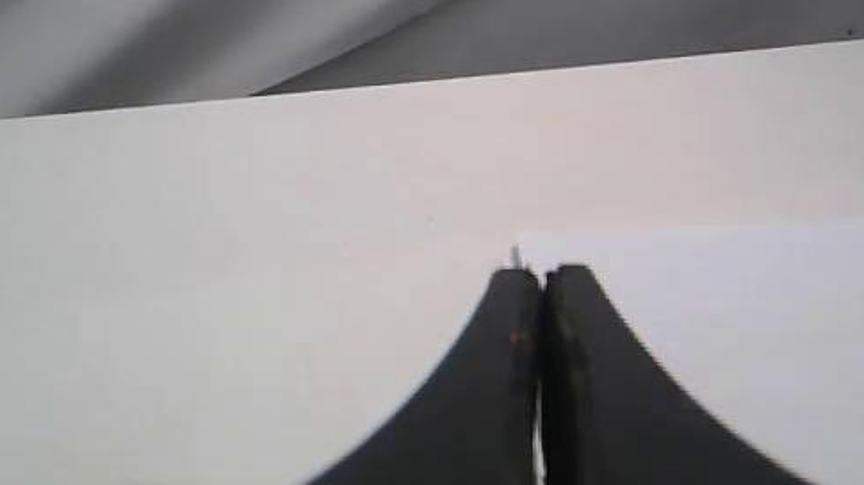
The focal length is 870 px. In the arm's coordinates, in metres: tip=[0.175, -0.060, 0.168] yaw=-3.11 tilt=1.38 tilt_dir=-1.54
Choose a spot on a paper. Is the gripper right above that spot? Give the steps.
Paper: pixel (841, 369)
Where the gripper would land: below the picture
Offset right in the picture ≈ 0.147 m
Offset up in the picture ≈ 0.208 m
Picture right, in the arm's axes = (cos(yaw), sin(yaw)) = (cos(-3.11), sin(-3.11)) = (-1.000, -0.032)
Picture up, in the arm's axes = (-sin(yaw), cos(yaw)) = (0.032, -1.000)
Move = offset right · picture right + offset up · picture up = 0.147 · (-1.000, -0.032) + 0.208 · (0.032, -1.000) = (-0.140, -0.213) m
Goal = tip + move = (0.175, -0.060) + (-0.140, -0.213) = (0.035, -0.273) m
Distance to move = √((-0.140)² + (-0.213)²) = 0.255 m
Lined up (within 0.02 m)? 0.255 ≥ 0.02, so no
